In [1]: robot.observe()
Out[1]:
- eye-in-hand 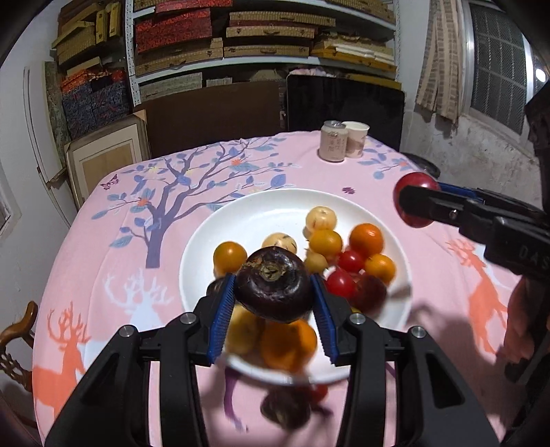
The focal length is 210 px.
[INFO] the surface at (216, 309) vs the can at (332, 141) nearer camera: The surface at (216, 309)
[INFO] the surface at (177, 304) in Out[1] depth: 21.1 centimetres
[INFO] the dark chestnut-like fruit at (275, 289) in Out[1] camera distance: 10.3 centimetres
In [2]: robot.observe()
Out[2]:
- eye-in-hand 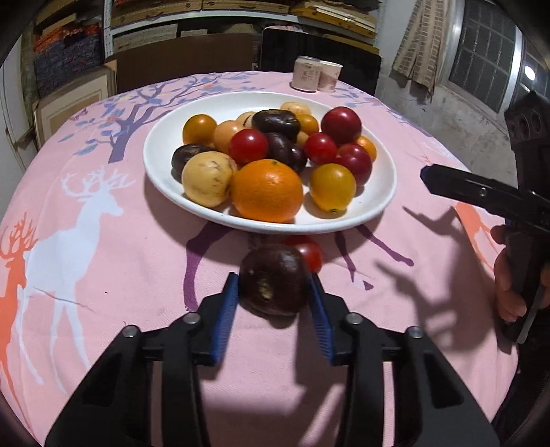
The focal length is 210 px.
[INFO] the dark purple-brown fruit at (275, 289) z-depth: 10.5 centimetres
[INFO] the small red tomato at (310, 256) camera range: 12.1 centimetres
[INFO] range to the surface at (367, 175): 17.3 centimetres
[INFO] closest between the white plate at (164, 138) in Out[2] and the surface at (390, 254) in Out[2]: The surface at (390, 254) in Out[2]
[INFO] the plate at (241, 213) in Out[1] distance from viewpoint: 29.1 centimetres
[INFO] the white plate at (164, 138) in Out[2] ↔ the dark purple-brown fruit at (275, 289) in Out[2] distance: 18.4 centimetres
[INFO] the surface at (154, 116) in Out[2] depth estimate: 27.0 centimetres
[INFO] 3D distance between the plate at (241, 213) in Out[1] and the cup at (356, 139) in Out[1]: 36.2 centimetres
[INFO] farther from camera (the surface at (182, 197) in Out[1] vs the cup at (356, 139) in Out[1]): The cup at (356, 139) in Out[1]
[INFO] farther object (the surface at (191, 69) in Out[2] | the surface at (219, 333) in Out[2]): The surface at (191, 69) in Out[2]
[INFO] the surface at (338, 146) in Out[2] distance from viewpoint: 18.0 centimetres
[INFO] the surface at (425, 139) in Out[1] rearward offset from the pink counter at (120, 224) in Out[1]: 92.8 centimetres
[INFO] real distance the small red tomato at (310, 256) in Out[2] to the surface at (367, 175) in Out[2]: 10.4 centimetres
